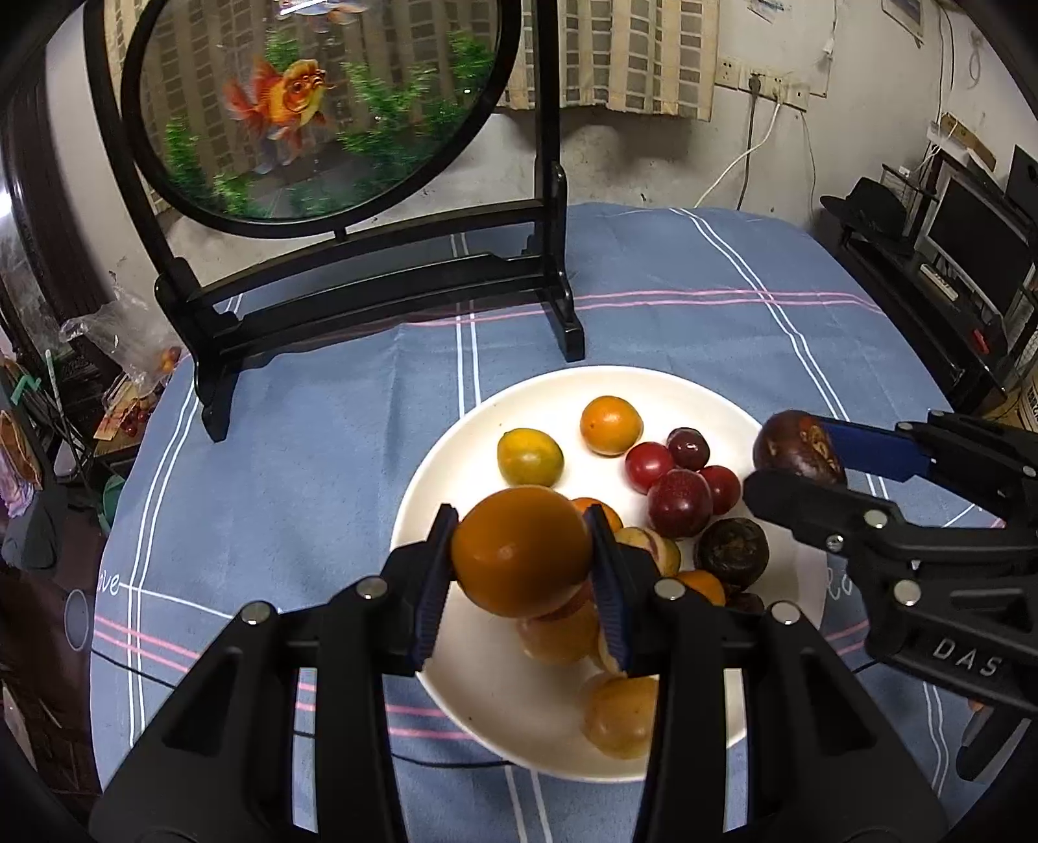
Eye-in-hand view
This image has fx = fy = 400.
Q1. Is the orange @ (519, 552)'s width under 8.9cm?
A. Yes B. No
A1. A

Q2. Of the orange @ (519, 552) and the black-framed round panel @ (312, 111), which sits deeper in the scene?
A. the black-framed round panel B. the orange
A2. A

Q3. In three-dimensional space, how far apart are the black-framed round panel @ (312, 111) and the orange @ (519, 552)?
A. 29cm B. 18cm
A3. A

